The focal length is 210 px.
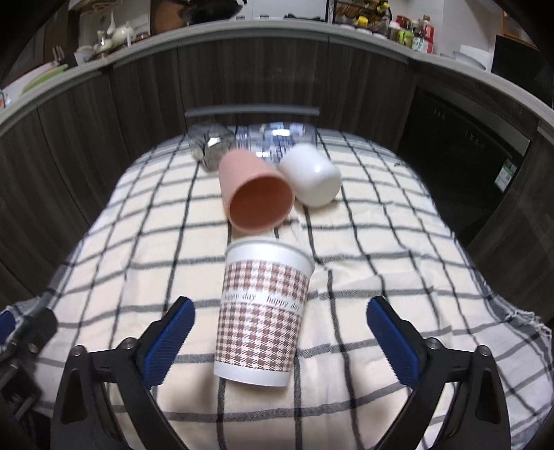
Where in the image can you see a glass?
(208, 145)

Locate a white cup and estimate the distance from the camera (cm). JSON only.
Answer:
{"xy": [312, 177], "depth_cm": 23.9}

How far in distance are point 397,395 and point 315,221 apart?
0.711ft

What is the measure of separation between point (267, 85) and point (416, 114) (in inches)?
24.90

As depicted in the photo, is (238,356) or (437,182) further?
(437,182)

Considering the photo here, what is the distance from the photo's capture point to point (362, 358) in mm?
153

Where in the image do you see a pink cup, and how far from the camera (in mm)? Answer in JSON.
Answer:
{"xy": [256, 194], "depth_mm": 243}

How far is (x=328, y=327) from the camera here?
17.4 centimetres

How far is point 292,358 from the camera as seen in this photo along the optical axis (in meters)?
0.128

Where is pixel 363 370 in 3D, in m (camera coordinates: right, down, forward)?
(0.071, 0.113, 0.146)

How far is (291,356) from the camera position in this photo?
12.6cm

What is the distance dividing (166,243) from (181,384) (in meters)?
0.157

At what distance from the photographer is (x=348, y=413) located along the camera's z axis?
121 mm

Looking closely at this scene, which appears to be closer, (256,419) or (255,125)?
(256,419)

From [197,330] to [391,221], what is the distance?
27.2 cm

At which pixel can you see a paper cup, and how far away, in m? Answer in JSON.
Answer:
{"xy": [265, 312], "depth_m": 0.123}

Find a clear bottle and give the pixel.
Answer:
[277, 138]

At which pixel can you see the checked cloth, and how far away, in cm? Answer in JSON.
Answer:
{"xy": [381, 249], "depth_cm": 23.6}

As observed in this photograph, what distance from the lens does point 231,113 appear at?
77.9 centimetres

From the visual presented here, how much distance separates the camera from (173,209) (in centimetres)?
26.3

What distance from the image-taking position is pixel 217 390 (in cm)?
13.1

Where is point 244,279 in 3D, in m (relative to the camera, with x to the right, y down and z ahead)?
(-0.022, 0.026, 0.133)

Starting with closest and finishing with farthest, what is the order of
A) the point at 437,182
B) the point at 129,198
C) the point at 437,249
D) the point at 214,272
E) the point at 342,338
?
the point at 342,338
the point at 214,272
the point at 437,249
the point at 129,198
the point at 437,182
